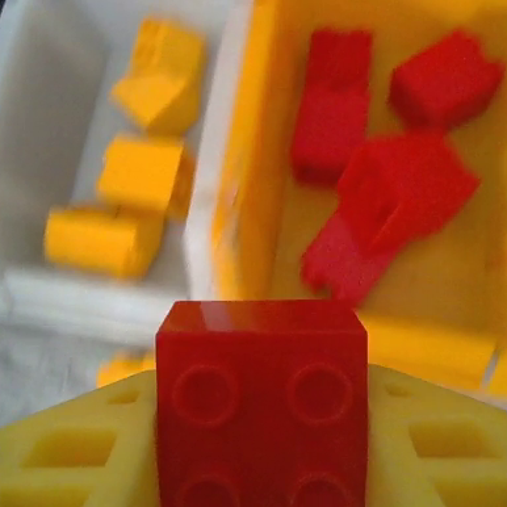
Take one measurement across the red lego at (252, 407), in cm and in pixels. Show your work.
Actual size ≈ 3.0 cm
Edges: (158, 407), (367, 407)
Size in pixels = 367 − 158 = 209 px
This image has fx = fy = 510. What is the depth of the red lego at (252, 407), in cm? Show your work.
Depth = focal length × actual size / size in pixels = 510 × 3.0 / 209 = 7.3 cm
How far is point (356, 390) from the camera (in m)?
0.072
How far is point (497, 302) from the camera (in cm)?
21.3
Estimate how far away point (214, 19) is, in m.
0.273
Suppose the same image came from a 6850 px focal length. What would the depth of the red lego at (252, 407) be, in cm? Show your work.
Depth = focal length × actual size / size in pixels = 6850 × 3.0 / 209 = 98.3 cm
